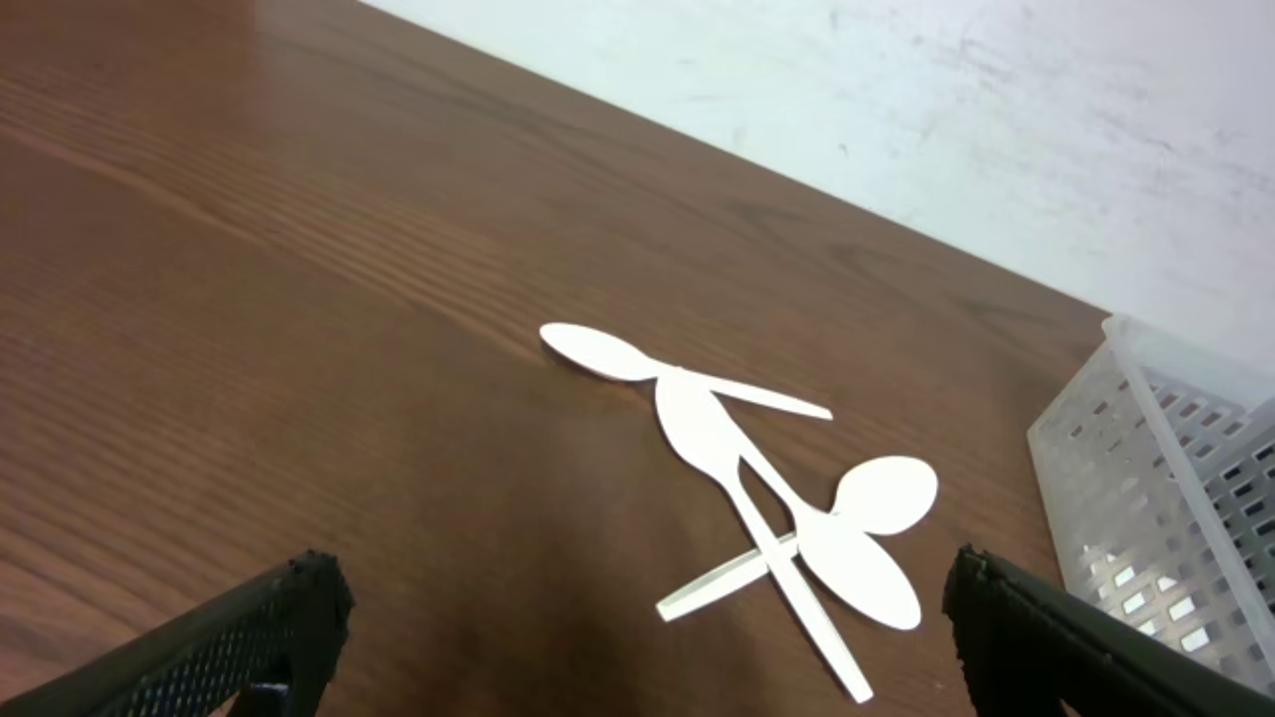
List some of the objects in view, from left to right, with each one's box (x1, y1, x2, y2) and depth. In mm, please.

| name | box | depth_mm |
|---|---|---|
| white plastic spoon | [540, 323, 833, 420] | 333 |
| white plastic spoon | [655, 370, 873, 703] | 319 |
| white plastic spoon | [657, 456, 938, 621] | 317 |
| white plastic basket | [1028, 317, 1275, 695] | 279 |

